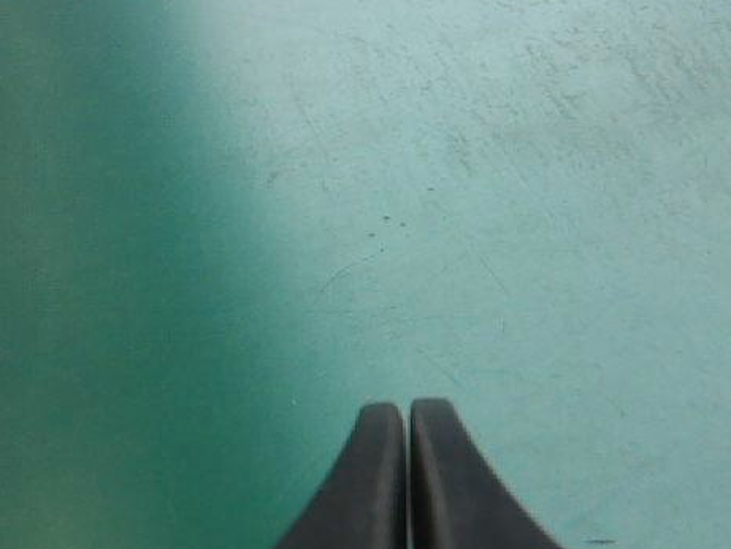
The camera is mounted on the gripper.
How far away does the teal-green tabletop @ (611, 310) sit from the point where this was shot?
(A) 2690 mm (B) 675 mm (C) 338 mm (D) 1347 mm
C
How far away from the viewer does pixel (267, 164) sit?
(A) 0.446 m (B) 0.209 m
A
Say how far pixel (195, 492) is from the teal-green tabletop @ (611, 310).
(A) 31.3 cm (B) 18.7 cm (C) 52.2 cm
B
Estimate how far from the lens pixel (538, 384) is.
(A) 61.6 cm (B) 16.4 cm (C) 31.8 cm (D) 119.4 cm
C
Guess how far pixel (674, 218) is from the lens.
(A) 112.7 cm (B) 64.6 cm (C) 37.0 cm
C
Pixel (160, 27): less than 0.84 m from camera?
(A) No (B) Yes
B
